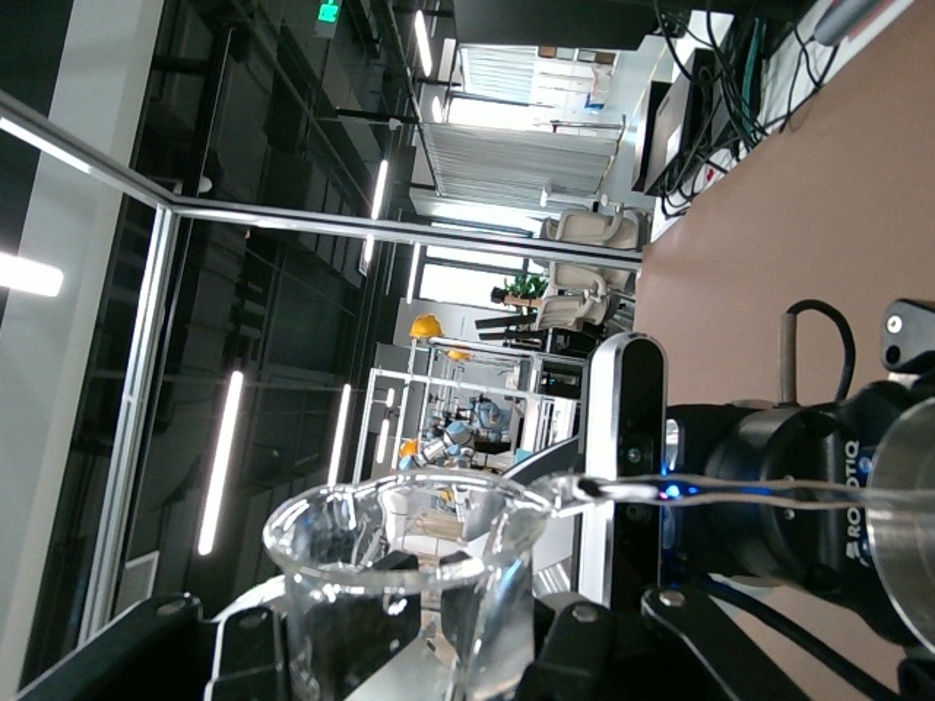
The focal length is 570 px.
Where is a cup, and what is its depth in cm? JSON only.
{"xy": [387, 636], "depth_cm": 9.4}
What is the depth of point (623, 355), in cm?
19.2
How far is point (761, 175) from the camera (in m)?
0.710
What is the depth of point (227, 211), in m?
1.337
